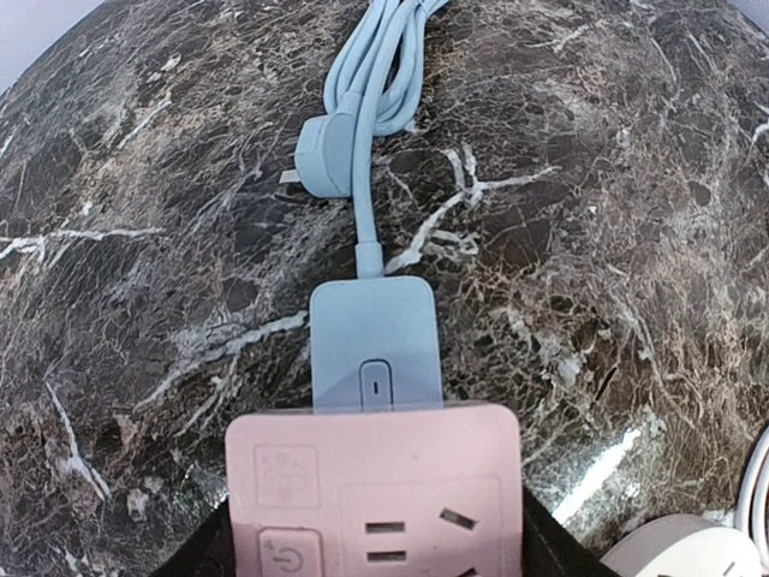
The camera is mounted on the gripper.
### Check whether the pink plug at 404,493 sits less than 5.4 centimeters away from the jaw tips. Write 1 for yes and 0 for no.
1

